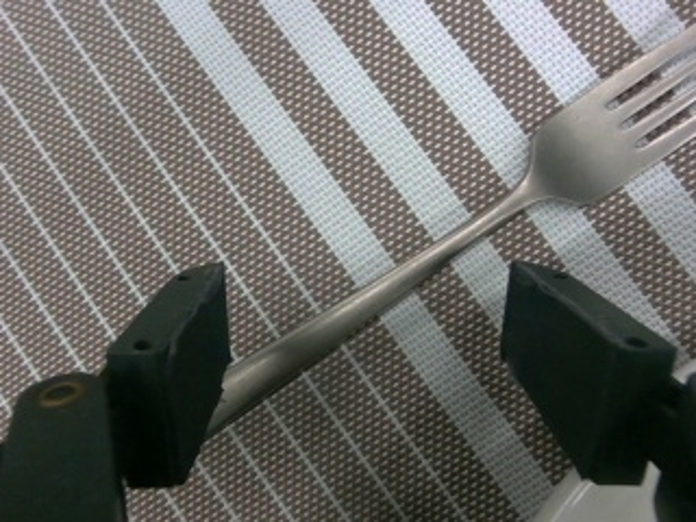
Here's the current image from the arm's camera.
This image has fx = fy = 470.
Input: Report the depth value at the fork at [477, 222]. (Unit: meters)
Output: Estimated at 0.119 m.
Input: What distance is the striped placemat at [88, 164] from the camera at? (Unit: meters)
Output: That's 0.129 m.
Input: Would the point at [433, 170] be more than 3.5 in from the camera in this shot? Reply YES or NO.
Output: YES
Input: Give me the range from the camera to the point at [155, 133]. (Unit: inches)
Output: Its depth is about 5.0 in.
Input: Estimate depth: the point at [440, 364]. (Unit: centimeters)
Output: Maybe 12.3 cm.
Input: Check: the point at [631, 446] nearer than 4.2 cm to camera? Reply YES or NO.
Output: NO
